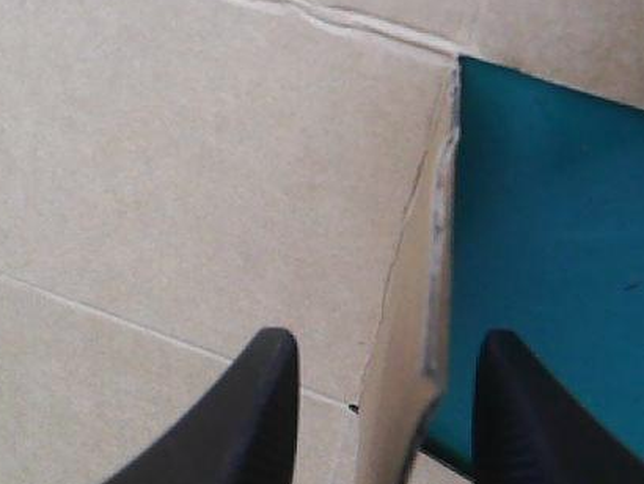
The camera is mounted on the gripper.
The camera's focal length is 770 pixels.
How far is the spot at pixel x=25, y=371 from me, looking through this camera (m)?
I'd say 0.249 m.
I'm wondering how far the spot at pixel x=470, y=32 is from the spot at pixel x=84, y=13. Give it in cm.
approx 8.6 cm
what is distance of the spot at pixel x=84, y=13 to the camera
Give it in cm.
I'd say 17.2 cm.
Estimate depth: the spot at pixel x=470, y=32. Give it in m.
It's 0.143 m away.
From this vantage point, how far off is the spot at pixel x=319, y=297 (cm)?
I'd say 19.3 cm.
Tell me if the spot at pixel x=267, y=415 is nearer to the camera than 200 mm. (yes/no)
yes
